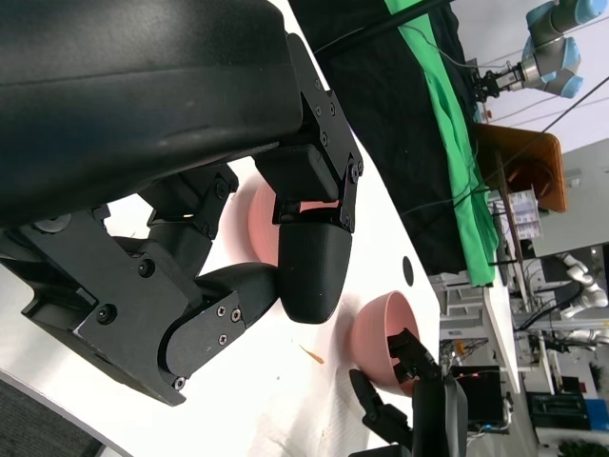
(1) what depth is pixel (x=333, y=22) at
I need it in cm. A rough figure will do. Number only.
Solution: 76
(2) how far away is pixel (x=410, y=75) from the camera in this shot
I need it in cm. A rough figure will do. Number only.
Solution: 83
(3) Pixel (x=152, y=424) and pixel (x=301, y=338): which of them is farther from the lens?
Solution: pixel (x=301, y=338)
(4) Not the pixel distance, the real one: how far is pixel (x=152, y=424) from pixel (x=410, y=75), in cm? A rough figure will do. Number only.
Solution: 82
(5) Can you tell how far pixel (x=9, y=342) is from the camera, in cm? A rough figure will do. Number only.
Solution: 18
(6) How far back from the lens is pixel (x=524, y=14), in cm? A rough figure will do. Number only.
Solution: 148
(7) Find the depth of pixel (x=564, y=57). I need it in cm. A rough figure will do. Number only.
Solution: 136
